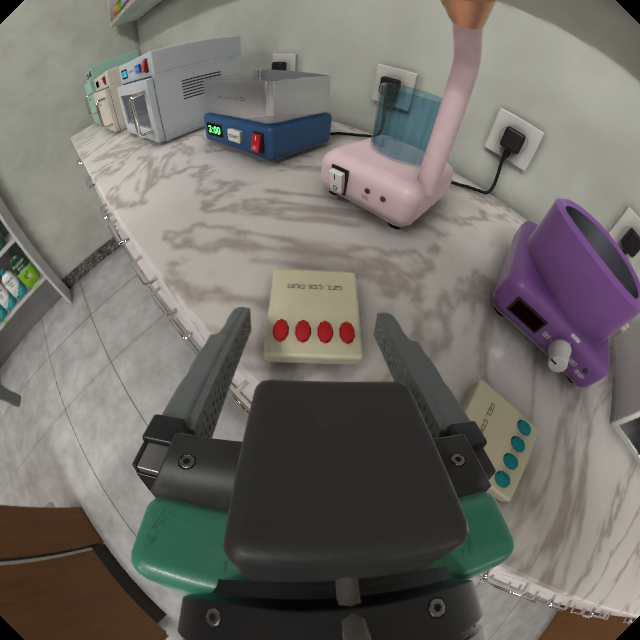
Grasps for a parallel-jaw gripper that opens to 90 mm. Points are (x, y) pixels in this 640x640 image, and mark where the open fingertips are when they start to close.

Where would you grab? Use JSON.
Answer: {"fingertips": [[257, 313], [369, 317]]}

